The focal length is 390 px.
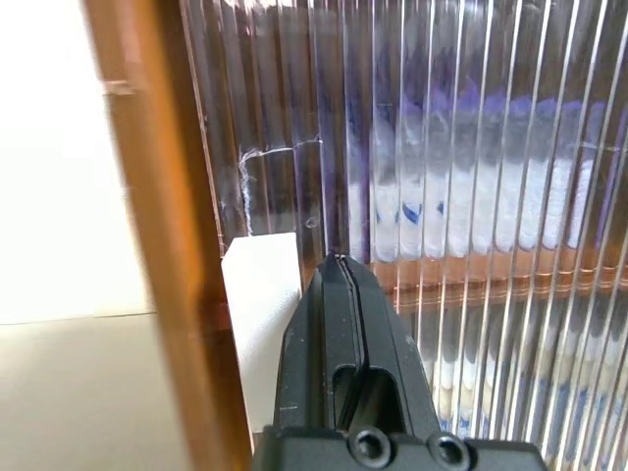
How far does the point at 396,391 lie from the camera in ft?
0.212

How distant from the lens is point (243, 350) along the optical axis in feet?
0.317

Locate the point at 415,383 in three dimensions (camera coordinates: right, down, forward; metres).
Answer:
(0.017, 0.025, 0.066)

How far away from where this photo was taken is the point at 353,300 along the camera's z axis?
0.080 metres

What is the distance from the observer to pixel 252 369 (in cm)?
9.7

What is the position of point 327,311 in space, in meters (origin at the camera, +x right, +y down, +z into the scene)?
(0.003, 0.015, 0.076)

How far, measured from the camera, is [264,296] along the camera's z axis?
95 millimetres

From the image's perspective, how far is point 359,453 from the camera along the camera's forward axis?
52mm

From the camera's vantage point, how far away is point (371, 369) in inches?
2.65

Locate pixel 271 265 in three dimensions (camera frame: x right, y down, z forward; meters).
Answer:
(-0.010, 0.007, 0.096)

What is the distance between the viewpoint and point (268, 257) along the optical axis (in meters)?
0.096

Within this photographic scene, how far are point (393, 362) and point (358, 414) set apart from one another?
0.012 m

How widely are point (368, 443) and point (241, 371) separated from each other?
5.0 cm

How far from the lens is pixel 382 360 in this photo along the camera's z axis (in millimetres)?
68
